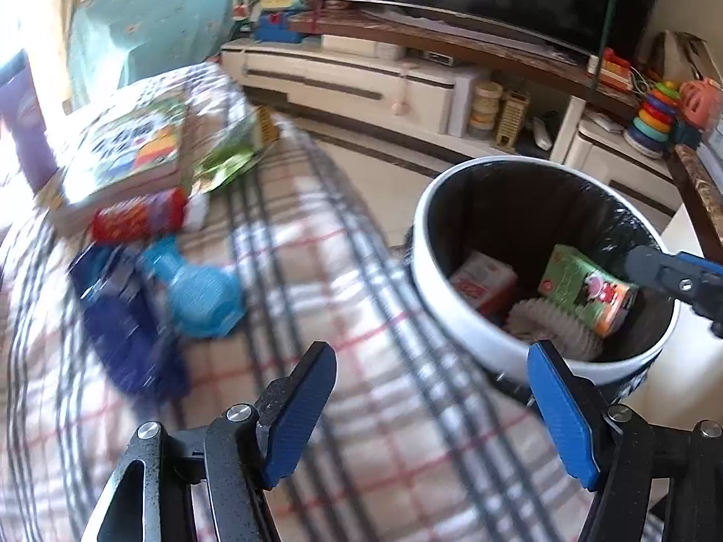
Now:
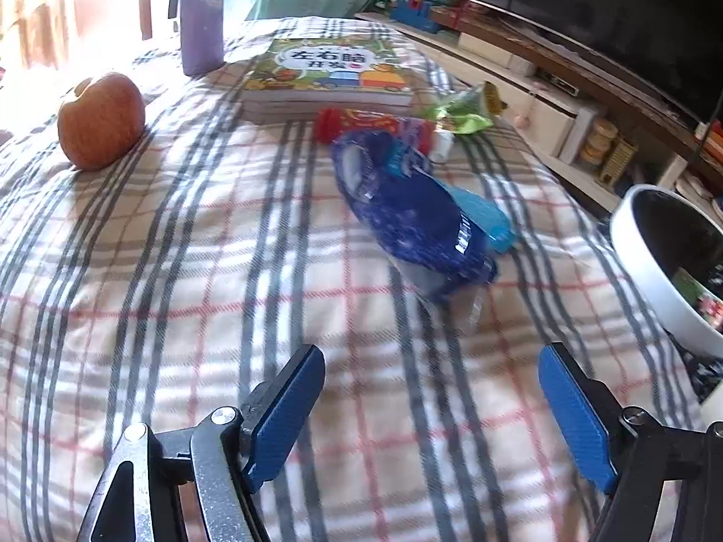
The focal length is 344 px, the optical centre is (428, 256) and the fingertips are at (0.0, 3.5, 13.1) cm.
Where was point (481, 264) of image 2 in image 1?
[152, 383]
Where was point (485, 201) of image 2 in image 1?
[222, 270]
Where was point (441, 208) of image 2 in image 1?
[120, 327]
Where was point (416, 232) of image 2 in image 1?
[105, 358]
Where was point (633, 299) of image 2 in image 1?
[419, 347]
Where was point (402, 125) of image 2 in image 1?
[149, 209]
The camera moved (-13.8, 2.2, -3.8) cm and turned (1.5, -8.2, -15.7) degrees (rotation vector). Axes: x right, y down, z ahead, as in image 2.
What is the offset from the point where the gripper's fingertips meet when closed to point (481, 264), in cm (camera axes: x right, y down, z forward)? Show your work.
In image 1: (152, 383)
Lens distortion: too large to triangulate
Depth by eye ≈ 15.4 cm
Right of the camera = (x - centre x) × depth / focal length = (481 - 428) × 15.4 / 344 = 2.4 cm
Down from the camera = (y - centre y) × depth / focal length = (264 - 256) × 15.4 / 344 = 0.4 cm
From the fingertips = (right, down, depth) - fingertips = (2.4, 0.4, 15.4) - (0.0, 3.5, 13.1) = (2.4, -3.1, 2.3) cm
Between the fingers? no
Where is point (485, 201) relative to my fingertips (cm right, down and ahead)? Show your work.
In image 1: (222, 270)
Lens distortion: too large to triangulate
Depth by eye ≈ 22.9 cm
Right of the camera ≈ 3.9 cm
Down from the camera ≈ -3.8 cm
From the fingertips = (right, down, depth) - fingertips = (3.9, -3.8, 22.9) - (0.0, 3.5, 13.1) = (3.9, -7.3, 9.8) cm
Between the fingers? no
